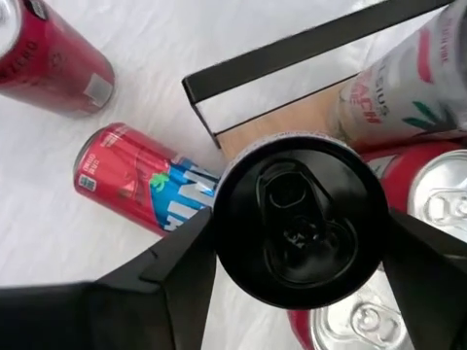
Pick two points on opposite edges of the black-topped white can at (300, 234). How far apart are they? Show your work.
Actual span ≈ 5.4 cm
Edge pixels: (300, 137), (300, 308)
Apparent span = 308 - 137 = 171 px
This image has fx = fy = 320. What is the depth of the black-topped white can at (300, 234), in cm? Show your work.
Depth = focal length * actual span / apparent span = 320 * 5.4 / 171 = 10.1 cm
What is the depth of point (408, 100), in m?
0.144
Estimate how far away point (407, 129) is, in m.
0.160
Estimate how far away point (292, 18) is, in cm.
31.0
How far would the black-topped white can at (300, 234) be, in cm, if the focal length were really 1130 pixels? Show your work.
Depth = focal length * actual span / apparent span = 1130 * 5.4 / 171 = 35.7 cm
